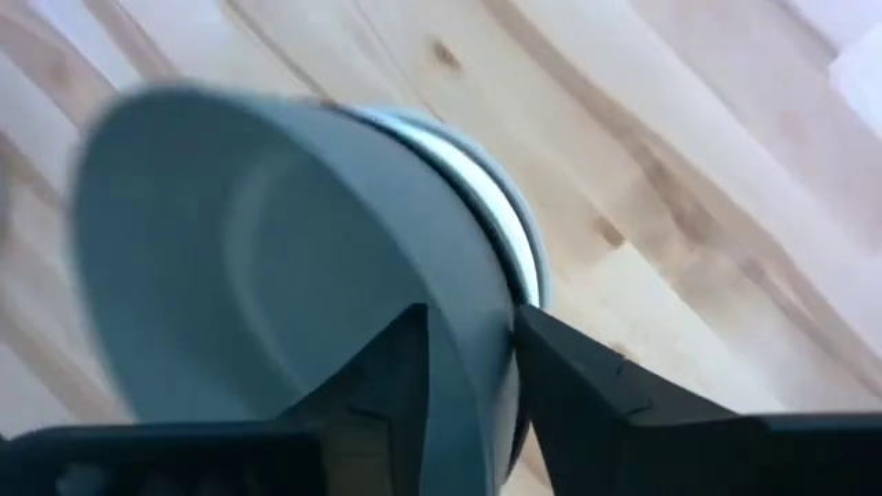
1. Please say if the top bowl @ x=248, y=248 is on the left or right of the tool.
Left.
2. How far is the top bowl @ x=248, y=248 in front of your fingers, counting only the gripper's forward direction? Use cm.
About 7.3 centimeters.
